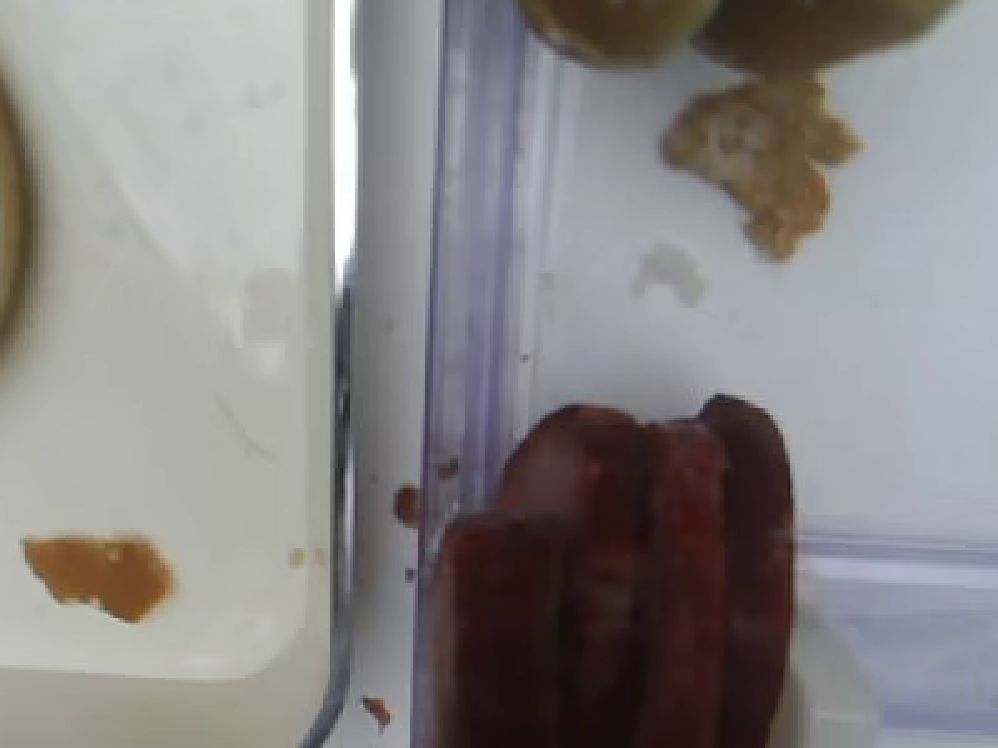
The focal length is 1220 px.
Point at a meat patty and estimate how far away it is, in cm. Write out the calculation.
Position in the image: (496, 581)
Edge pixels: (434, 712), (557, 715)
Size in pixels = √((557 − 434)² + (715 − 712)²) = 123 px
Physical size ≈ 1.4 cm
Distance from the camera = focal length × physical size / size in pixels = 1220 × 1.4 / 123 = 13.9 cm
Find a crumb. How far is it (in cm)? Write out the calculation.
Position in the image: (759, 138)
Edge pixels: (715, 92), (829, 202)
Size in pixels = √((829 − 715)² + (202 − 92)²) = 158 px
Physical size ≈ 2.3 cm
Distance from the camera = focal length × physical size / size in pixels = 1220 × 2.3 / 158 = 17.8 cm
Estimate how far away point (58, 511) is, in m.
0.209
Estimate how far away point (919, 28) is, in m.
0.119
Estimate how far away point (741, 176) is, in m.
0.179
